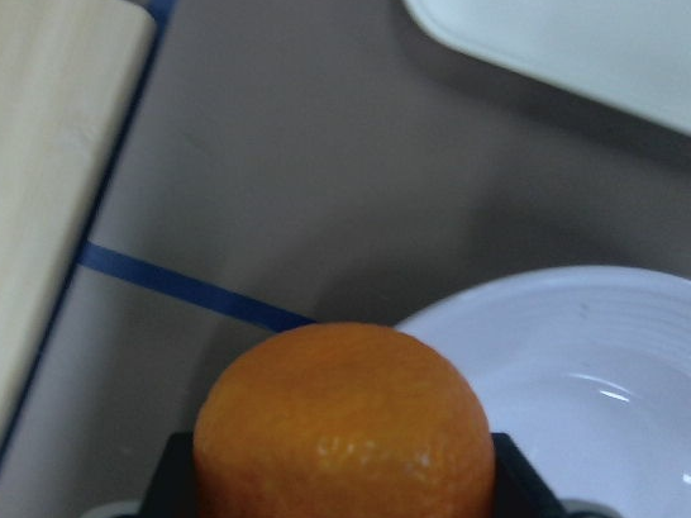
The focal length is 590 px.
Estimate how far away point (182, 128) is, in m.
0.232
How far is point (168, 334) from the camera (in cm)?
24.2
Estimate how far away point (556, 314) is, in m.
0.209
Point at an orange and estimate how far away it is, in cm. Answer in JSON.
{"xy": [343, 437], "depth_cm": 12.4}
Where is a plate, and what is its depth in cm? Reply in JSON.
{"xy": [573, 355], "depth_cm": 21.9}
